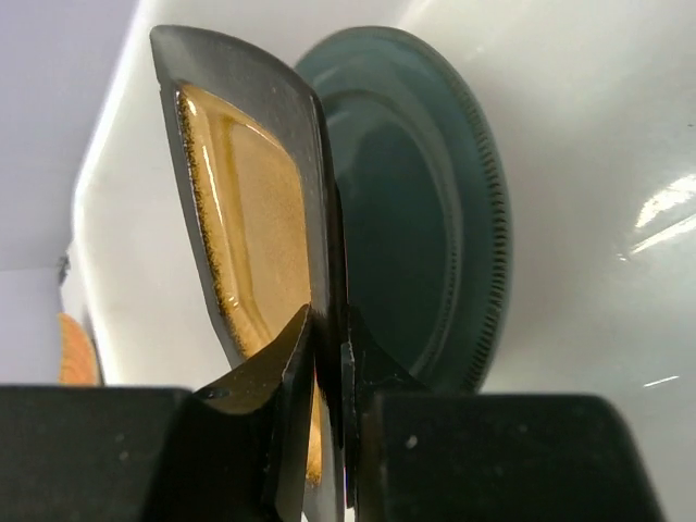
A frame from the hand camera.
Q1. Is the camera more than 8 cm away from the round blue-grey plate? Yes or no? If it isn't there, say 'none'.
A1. Yes

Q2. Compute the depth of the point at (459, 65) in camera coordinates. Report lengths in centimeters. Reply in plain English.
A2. Seen from the camera, the point at (459, 65) lies at a depth of 22.4 cm.

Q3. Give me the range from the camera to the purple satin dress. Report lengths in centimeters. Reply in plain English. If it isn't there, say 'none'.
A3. none

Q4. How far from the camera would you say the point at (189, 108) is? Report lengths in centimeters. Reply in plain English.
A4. Seen from the camera, the point at (189, 108) lies at a depth of 20.0 cm.

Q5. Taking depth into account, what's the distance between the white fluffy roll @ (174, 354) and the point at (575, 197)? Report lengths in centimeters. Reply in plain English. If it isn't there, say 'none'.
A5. none

